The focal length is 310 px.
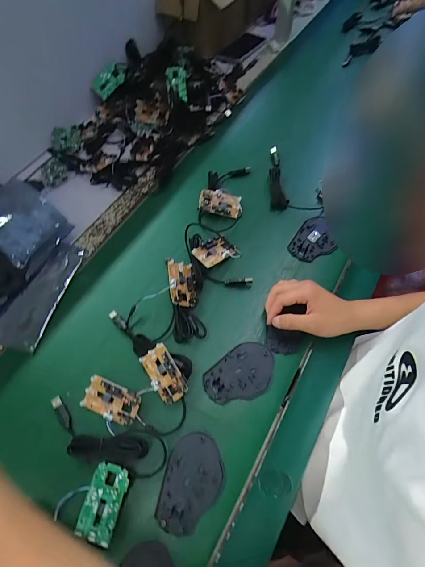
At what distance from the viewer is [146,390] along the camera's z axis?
0.44 meters

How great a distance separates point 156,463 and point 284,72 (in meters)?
0.99

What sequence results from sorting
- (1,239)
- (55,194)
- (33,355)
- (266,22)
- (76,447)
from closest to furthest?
1. (76,447)
2. (33,355)
3. (1,239)
4. (55,194)
5. (266,22)

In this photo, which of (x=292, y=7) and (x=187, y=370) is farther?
(x=292, y=7)

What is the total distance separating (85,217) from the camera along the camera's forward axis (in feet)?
2.14

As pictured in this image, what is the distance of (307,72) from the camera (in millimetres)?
882

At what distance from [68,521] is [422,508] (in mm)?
388

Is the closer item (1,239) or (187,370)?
(187,370)

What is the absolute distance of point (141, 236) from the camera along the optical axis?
0.62 m

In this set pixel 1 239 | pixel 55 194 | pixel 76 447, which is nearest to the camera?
pixel 76 447

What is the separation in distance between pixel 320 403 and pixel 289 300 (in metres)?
0.15

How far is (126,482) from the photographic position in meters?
0.38

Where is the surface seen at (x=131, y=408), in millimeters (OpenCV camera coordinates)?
(-113, 175, 433)

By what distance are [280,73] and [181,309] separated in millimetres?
772

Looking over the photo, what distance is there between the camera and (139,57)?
0.94 metres

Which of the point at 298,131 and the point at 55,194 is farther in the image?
the point at 298,131

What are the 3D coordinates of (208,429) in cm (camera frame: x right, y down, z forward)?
(-0.6, 20.0, 42.3)

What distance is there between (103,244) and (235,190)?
10.74 inches

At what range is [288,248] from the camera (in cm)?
56.5

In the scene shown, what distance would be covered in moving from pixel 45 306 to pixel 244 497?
0.41 meters

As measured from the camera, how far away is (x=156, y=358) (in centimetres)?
45.3

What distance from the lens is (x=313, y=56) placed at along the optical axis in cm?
90.7

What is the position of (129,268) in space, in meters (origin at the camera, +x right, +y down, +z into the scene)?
(-0.158, -0.028, 0.589)
